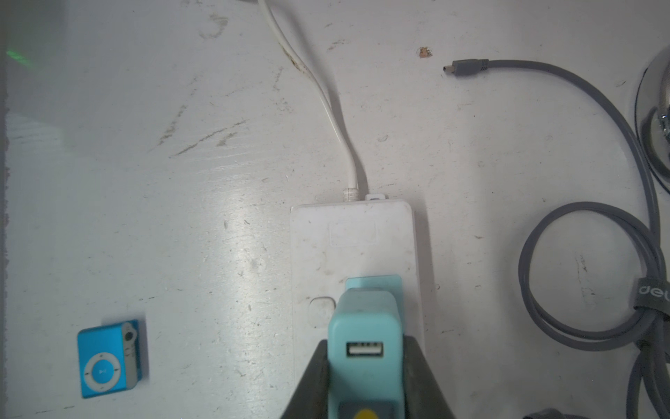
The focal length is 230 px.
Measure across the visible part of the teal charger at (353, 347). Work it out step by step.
Real span ≈ 2.4 cm
Endpoints: (327, 347), (402, 347)
Span in pixels = 402 - 327 = 75 px
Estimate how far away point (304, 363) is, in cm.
14.3
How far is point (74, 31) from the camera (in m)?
0.190
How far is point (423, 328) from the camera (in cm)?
14.5
